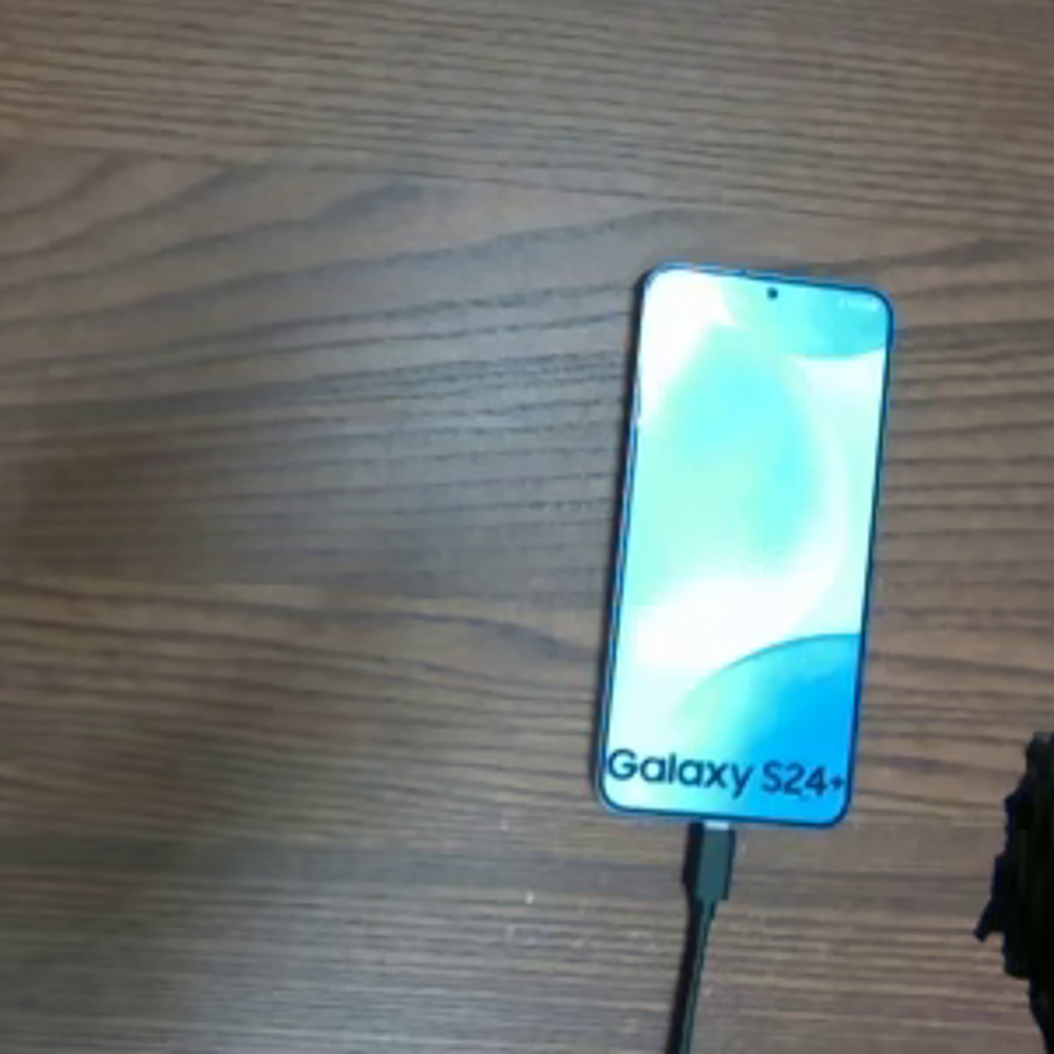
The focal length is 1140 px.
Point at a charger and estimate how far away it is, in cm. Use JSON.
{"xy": [702, 887], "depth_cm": 32.5}
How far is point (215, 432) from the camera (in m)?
0.324
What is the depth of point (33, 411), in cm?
32.0
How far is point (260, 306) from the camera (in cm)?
32.6
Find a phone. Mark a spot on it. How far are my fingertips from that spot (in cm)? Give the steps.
Where the fingertips would meet: at (376, 828), depth ~ 9.5 cm
Phone: at (754, 544), depth ~ 32.8 cm
Forward = object depth - fingertip depth = 32.8 - 9.5 = 23.3 cm
Right of the fingertips ~ 10.6 cm
Down from the fingertips ~ 0.0 cm
Distance = sqrt(forward**2 + right**2 + down**2) = sqrt(23.3**2 + 10.6**2 + 0.0**2) = 25.6 cm
